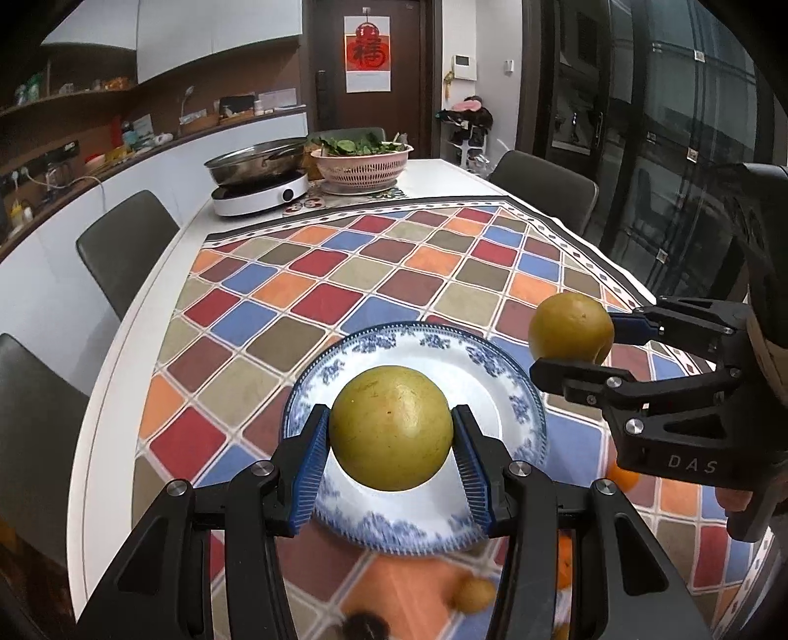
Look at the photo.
**Say the steel pot near (266, 161) is blown rightward. Does it drift toward the middle or the edge of the image?**
The middle

**To move the steel pot near (266, 161) farther from the frame's centre, would a left or right pan of the camera help?**
Right

